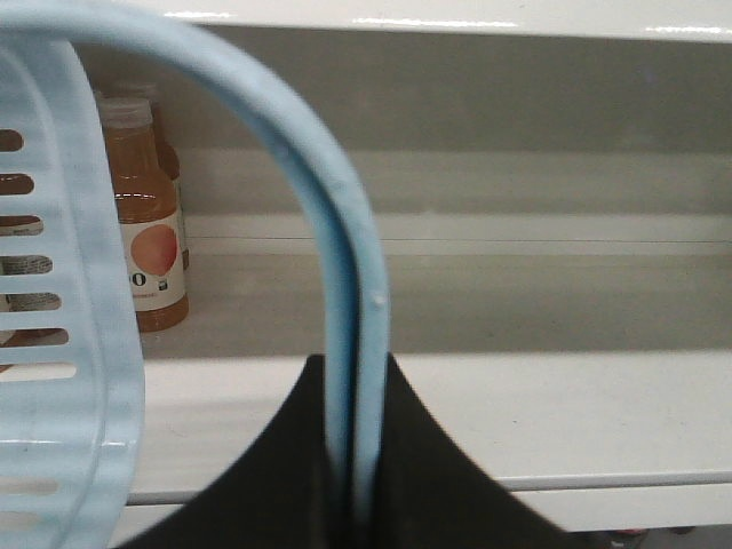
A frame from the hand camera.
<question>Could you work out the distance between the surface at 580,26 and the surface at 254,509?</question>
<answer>260 mm</answer>
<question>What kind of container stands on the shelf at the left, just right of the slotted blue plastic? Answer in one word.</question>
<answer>Bottle</answer>
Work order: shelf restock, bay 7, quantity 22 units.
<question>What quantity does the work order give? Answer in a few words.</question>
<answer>22 units</answer>
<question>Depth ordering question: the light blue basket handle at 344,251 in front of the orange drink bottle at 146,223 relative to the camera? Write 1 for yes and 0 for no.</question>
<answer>1</answer>
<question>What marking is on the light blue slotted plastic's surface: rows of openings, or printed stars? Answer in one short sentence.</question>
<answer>It has rows of rounded, elongated openings.</answer>
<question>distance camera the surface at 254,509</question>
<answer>64 mm</answer>
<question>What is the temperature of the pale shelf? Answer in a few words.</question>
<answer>Can't tell from the photo.</answer>
